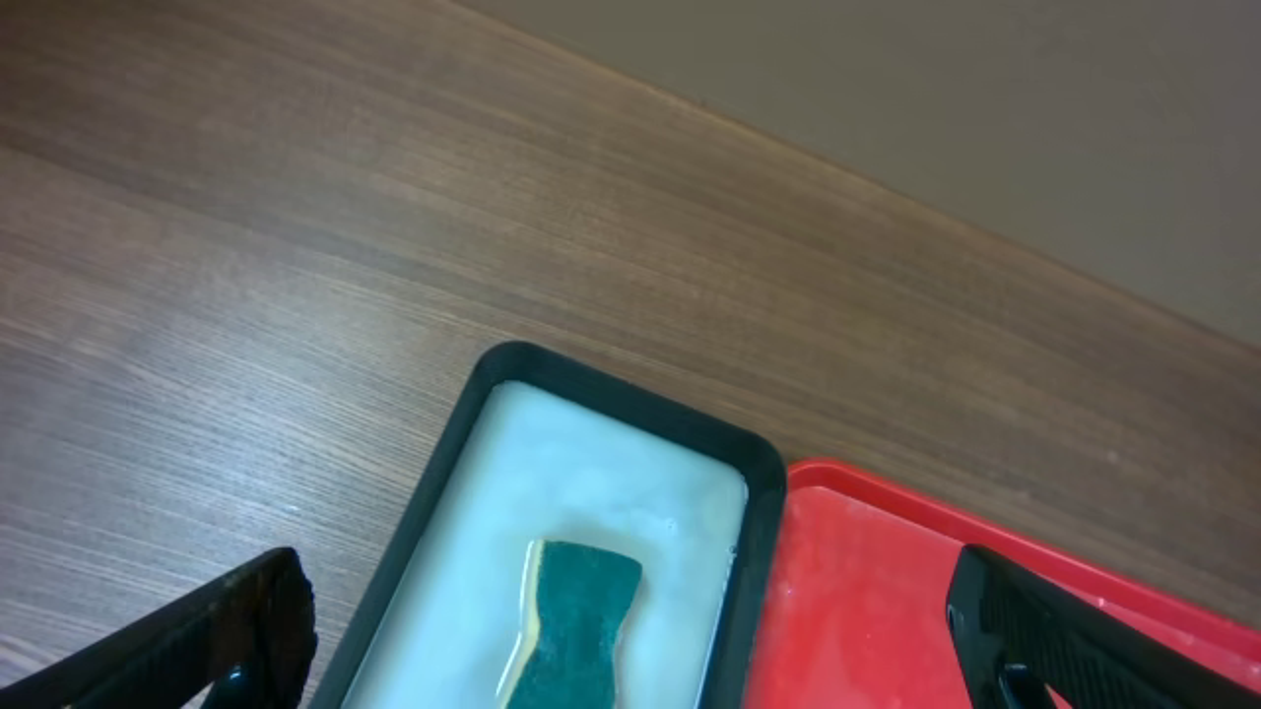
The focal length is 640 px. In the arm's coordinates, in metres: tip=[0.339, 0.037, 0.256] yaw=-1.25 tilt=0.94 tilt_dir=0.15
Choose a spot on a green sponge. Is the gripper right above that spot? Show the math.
Green sponge: at (580, 578)
Spot straight below the gripper: (513, 648)
Gap right in the picture ≈ 0.030 m
Gap up in the picture ≈ 0.032 m
Picture right, in the arm's axes = (cos(yaw), sin(yaw)) = (cos(-1.25), sin(-1.25)) = (0.315, -0.949)
Picture up, in the arm's axes = (-sin(yaw), cos(yaw)) = (0.949, 0.315)
Move = gap right × picture right + gap up × picture up = 0.030 × (0.315, -0.949) + 0.032 × (0.949, 0.315) = (0.040, -0.018) m
Goal = tip + move = (0.339, 0.037) + (0.040, -0.018) = (0.379, 0.019) m
Length of the move = √(0.040² + (-0.018)²) = 0.044 m
Lined up (within 0.02 m)? 0.044 ≥ 0.02, so no
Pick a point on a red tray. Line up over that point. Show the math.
Red tray: at (856, 648)
Spot straight below the gripper: (513, 648)
Gap right in the picture ≈ 0.197 m
Gap up in the picture ≈ 0.002 m
Picture right, in the arm's axes = (cos(yaw), sin(yaw)) = (cos(-1.25), sin(-1.25)) = (0.315, -0.949)
Picture up, in the arm's axes = (-sin(yaw), cos(yaw)) = (0.949, 0.315)
Move = gap right × picture right + gap up × picture up = 0.197 × (0.315, -0.949) + 0.002 × (0.949, 0.315) = (0.064, -0.186) m
Goal = tip + move = (0.339, 0.037) + (0.064, -0.186) = (0.403, -0.149) m
Length of the move = √(0.064² + (-0.186)²) = 0.197 m
Lined up before the move (within 0.02 m)? 0.197 ≥ 0.02, so no
